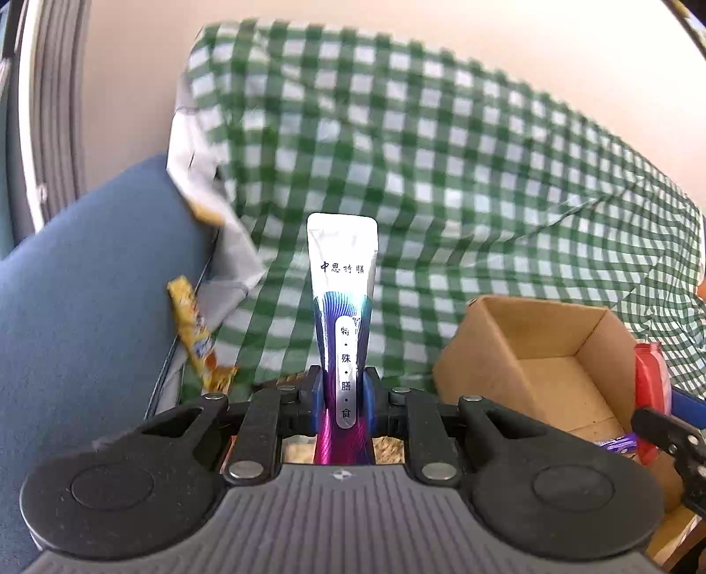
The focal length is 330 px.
Q: Do you think the spot at pixel (x=104, y=432) or the spot at pixel (x=468, y=359) is closer to the camera?
A: The spot at pixel (x=104, y=432)
Q: Which object lies further away from the lens, the spot at pixel (x=192, y=151) or the spot at pixel (x=166, y=53)?
A: The spot at pixel (x=166, y=53)
Q: From where this photo was taken, how far away is the spot at pixel (x=322, y=65)? Roughly is fine.
A: 45 centimeters
Q: Quick check: how far is the spot at pixel (x=104, y=432) from the spot at pixel (x=321, y=67)? Roughly is fine.
A: 56 centimeters
Q: How far is the spot at pixel (x=468, y=359) away from the spot at pixel (x=192, y=151)? Roughly is fine.
A: 44 centimeters
Q: Give an estimate of the distance between the spot at pixel (x=215, y=195) and the spot at pixel (x=322, y=65). Roughly is fine.
A: 29 centimeters
Q: Tell me how far into the scene the spot at pixel (x=321, y=67) sits, measured from the camera. Roughly is fine.
A: 45 centimeters
Q: Tell me the distance from the camera to the spot at pixel (x=215, y=195). Roughly is fine.
A: 40 centimeters
